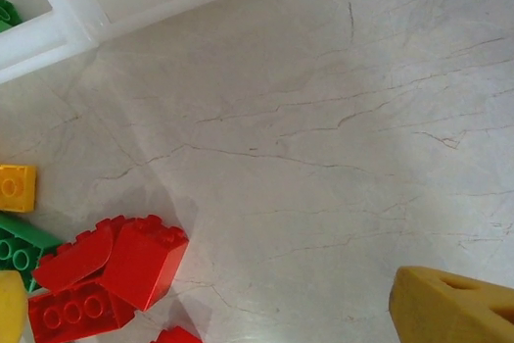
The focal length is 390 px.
Prompt: check: width of the larger red block at (148, 252) < 0.7 in? Answer in JSON.
Response: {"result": false}

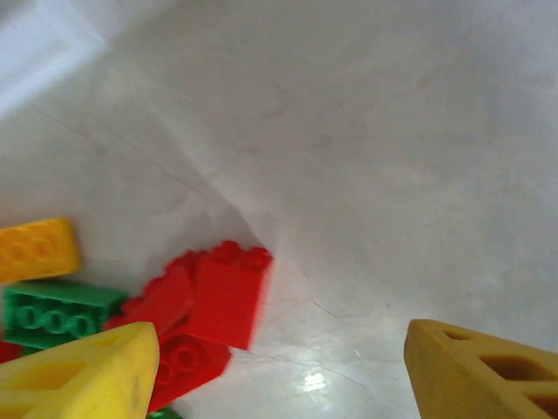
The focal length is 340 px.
Prompt: check: width of the red lego at (231, 277) < 0.8 in? Answer in JSON.
Response: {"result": false}

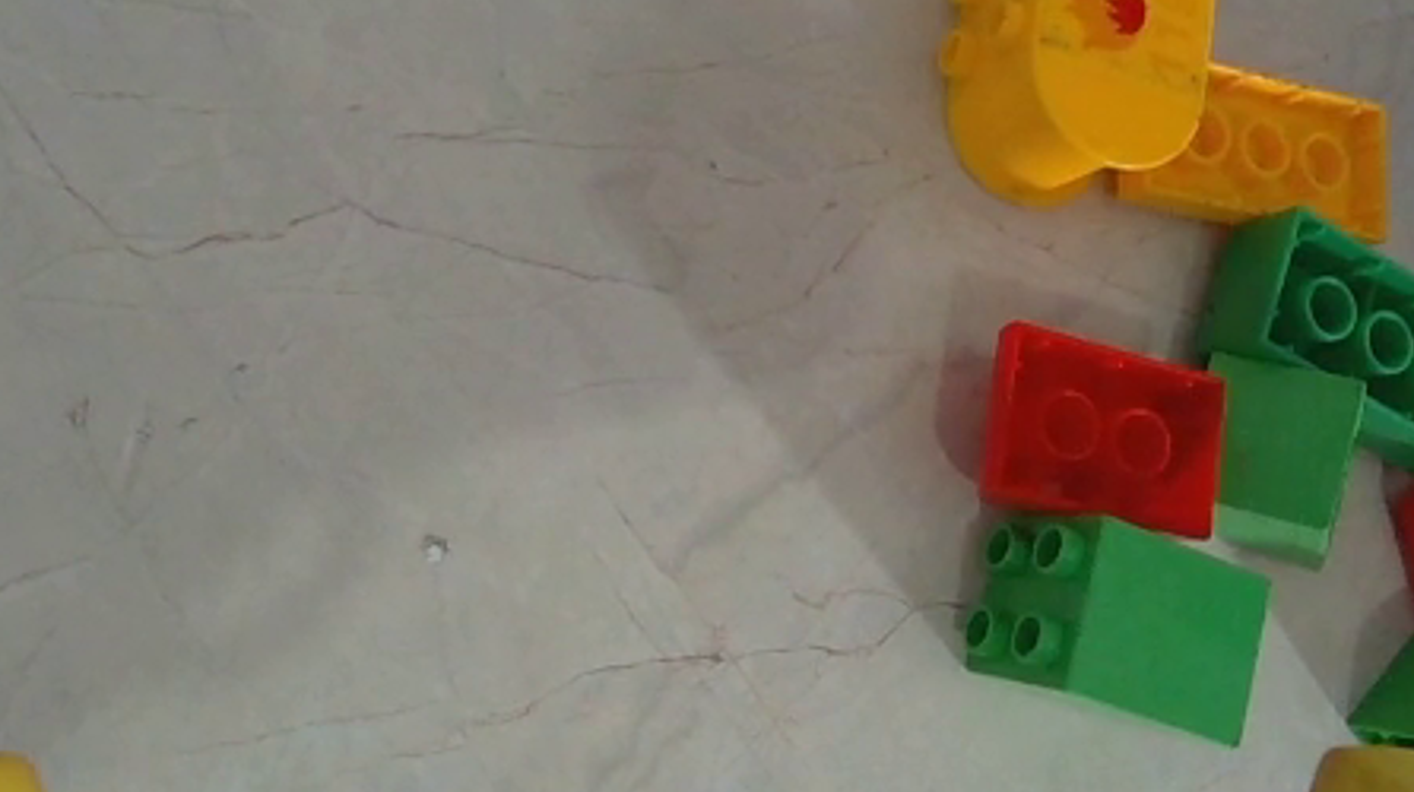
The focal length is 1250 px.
Prompt: check: width of the green brick at (1101, 613) < 2 in? Answer in JSON.
Response: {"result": true}

